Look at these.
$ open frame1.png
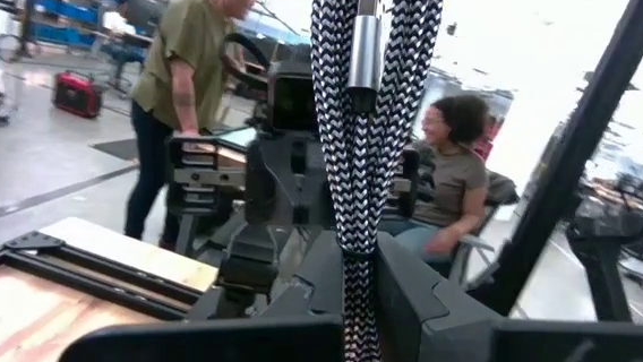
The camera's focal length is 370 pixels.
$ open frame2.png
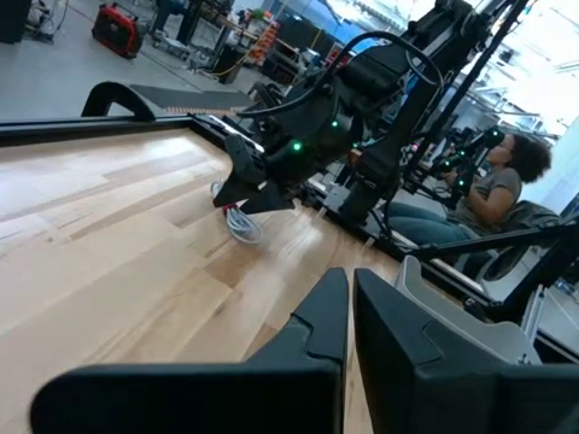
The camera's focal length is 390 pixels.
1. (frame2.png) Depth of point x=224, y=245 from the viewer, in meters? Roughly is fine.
0.5
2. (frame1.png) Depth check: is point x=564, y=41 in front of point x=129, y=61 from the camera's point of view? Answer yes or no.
Yes
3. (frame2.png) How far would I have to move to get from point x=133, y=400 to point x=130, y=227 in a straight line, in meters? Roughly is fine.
0.4
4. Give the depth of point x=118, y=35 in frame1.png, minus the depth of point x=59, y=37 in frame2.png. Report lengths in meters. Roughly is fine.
1.3
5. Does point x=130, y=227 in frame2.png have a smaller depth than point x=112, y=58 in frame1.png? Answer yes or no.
Yes
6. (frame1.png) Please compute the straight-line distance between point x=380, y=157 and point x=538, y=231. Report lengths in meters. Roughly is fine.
0.5
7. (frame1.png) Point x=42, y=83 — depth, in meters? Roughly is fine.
4.7
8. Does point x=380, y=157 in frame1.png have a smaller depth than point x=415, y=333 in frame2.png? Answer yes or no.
No
